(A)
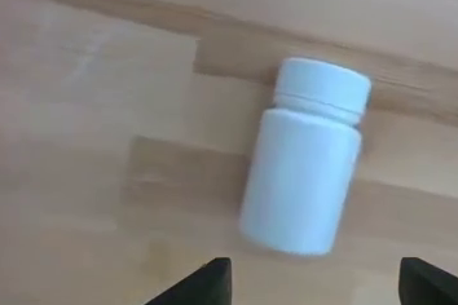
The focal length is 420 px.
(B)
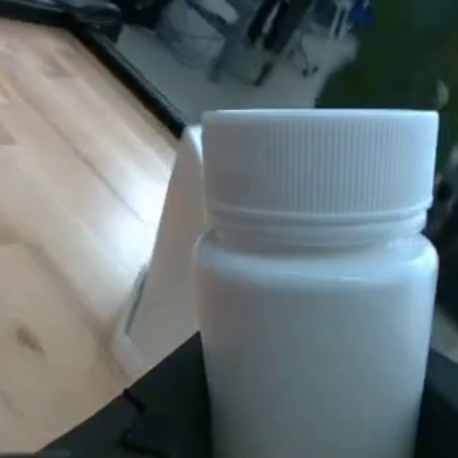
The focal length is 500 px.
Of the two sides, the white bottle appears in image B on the right.
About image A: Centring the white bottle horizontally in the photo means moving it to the left.
